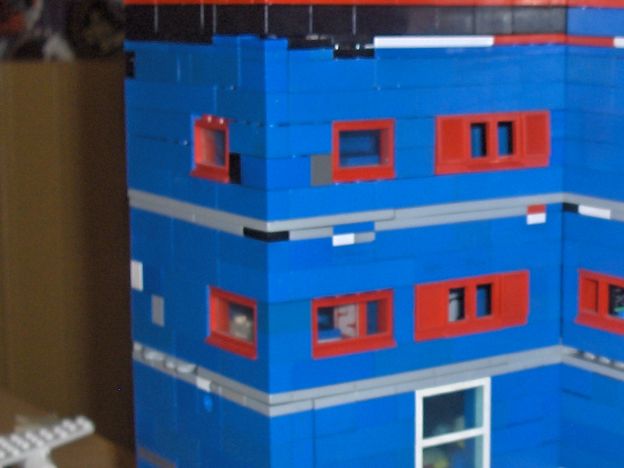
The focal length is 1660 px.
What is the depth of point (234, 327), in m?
0.54
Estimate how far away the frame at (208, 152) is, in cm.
53.8
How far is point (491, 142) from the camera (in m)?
0.56
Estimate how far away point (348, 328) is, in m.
0.54
